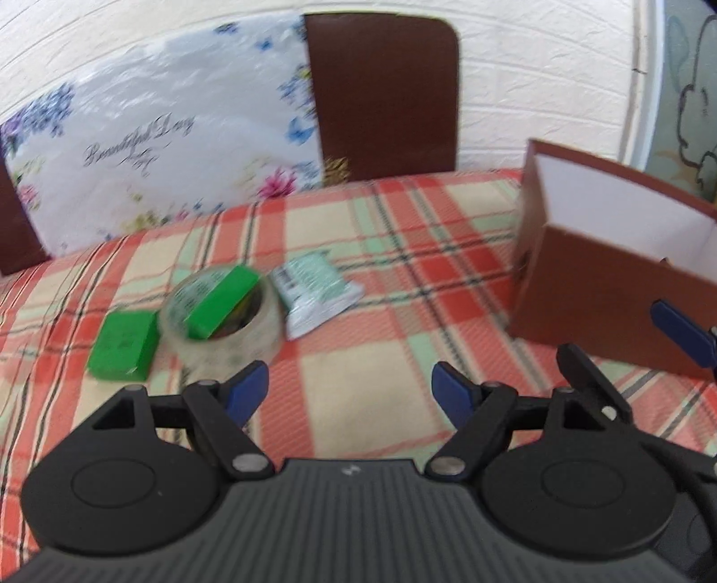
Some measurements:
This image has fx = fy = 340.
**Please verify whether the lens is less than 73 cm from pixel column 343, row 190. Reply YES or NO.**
YES

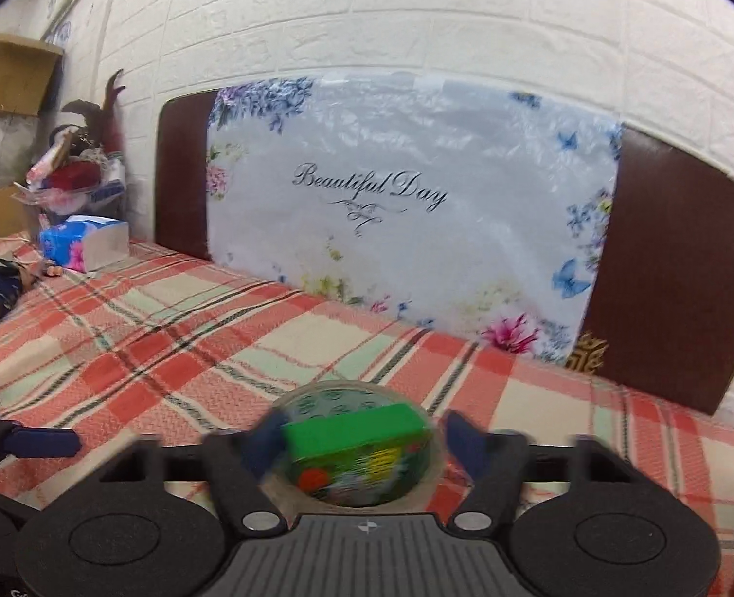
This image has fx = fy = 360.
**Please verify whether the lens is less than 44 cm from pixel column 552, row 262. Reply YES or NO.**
YES

